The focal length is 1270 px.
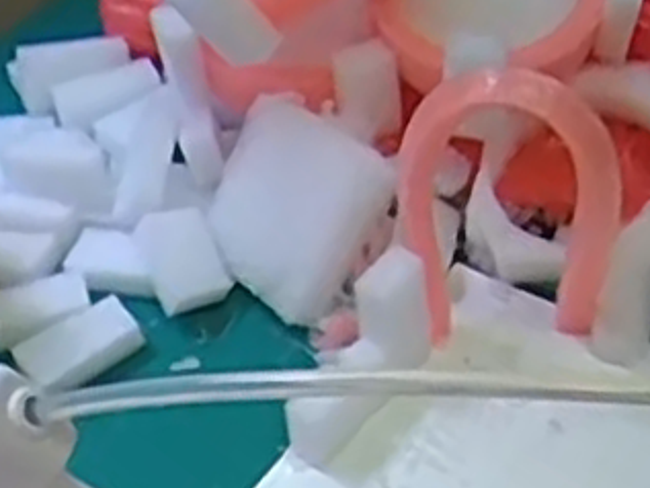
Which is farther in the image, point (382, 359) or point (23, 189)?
point (23, 189)

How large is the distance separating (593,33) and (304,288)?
0.160 metres

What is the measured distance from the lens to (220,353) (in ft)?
1.741

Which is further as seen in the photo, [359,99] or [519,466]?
[359,99]

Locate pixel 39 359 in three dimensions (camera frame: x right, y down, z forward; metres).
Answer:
(-0.114, 0.047, 0.519)

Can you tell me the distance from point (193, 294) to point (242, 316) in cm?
2.4

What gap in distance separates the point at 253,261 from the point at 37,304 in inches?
3.60

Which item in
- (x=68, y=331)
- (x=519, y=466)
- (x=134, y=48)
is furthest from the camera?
(x=134, y=48)

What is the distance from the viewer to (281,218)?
1.736ft

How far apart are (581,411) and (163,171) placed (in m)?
0.222

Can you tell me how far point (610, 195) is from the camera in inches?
17.23

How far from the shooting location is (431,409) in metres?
0.484

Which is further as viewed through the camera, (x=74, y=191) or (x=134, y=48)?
(x=134, y=48)

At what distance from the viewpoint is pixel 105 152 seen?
59.5cm

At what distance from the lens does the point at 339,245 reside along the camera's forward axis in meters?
0.520

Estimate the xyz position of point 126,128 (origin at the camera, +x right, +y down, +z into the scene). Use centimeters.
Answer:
(-9.0, -5.3, 59.2)

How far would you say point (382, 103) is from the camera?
1.795 ft

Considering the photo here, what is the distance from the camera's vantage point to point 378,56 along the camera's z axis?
536 mm

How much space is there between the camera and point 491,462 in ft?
1.526

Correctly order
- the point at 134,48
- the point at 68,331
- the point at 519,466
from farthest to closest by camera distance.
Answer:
1. the point at 134,48
2. the point at 68,331
3. the point at 519,466

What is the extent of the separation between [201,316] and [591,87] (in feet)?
0.638

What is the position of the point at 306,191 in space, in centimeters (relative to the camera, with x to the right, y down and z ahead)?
(-0.7, -2.1, 52.3)

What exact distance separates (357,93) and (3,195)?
0.539 feet
